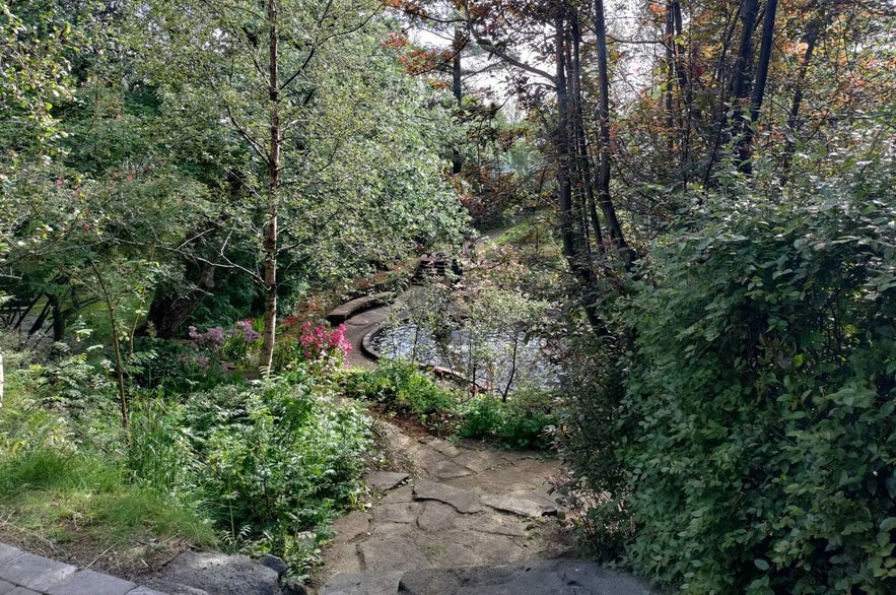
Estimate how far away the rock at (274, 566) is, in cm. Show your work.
Endpoints: (263, 556), (286, 575)
Physical span ≈ 16.6 cm
Apparent span = √((286 − 263)² + (575 − 556)²) = 30 px
Focal length ≈ 640 px
Distance = focal length × physical span ÷ apparent span = 640 × 16.6 ÷ 30 = 354.1 cm
